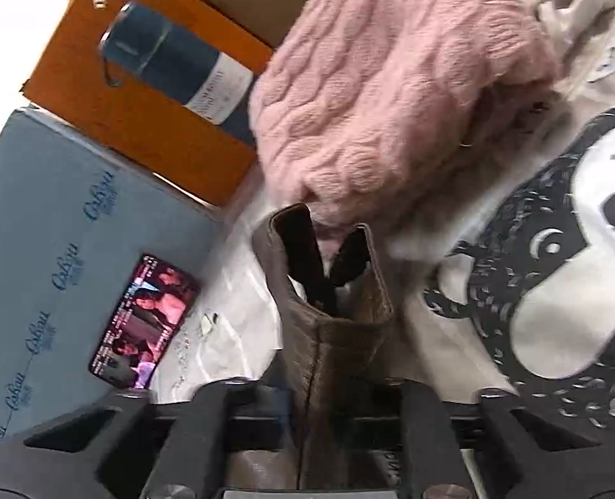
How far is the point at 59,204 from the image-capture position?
17.65 inches

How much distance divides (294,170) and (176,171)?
0.321 m

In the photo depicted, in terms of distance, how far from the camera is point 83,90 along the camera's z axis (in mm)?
462

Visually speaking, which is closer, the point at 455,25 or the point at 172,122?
the point at 455,25

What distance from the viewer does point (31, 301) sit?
45.4 cm

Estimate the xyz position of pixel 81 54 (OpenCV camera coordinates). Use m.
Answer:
(-0.246, -0.213, 0.438)

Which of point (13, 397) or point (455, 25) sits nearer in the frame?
point (455, 25)

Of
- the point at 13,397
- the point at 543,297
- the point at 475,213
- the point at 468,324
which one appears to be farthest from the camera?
the point at 13,397

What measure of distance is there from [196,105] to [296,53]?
178 millimetres

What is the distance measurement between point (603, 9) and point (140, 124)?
18.47 inches

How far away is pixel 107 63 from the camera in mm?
450

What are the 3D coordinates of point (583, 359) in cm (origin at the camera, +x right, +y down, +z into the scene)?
(10.6, 4.2, 15.5)

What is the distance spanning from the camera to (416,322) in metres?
0.237

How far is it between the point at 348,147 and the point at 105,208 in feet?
1.096

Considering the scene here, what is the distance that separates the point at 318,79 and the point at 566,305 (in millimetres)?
192

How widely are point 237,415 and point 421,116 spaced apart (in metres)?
0.170

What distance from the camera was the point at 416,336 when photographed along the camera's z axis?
0.758 ft

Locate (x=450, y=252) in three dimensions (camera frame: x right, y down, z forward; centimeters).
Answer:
(7.6, 0.2, 24.2)

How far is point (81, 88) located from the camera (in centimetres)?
46.0

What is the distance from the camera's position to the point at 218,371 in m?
0.371

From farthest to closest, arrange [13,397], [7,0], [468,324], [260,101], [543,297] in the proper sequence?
[7,0] → [13,397] → [260,101] → [468,324] → [543,297]

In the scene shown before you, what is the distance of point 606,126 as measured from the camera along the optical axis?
0.187 meters

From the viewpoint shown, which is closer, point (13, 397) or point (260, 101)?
point (260, 101)
